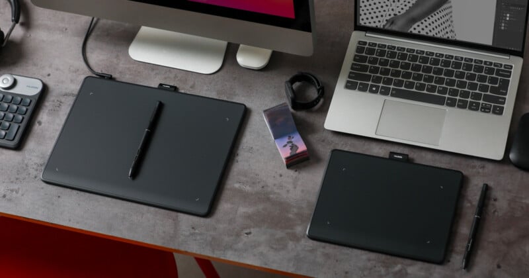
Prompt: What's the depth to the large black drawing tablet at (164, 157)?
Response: About 1.6m from the camera.

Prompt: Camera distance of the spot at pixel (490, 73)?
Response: About 1.6m.

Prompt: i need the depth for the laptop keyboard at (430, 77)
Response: Estimated at 1.6m.

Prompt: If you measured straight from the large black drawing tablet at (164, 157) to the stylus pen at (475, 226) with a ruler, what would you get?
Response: My estimate is 0.5m.

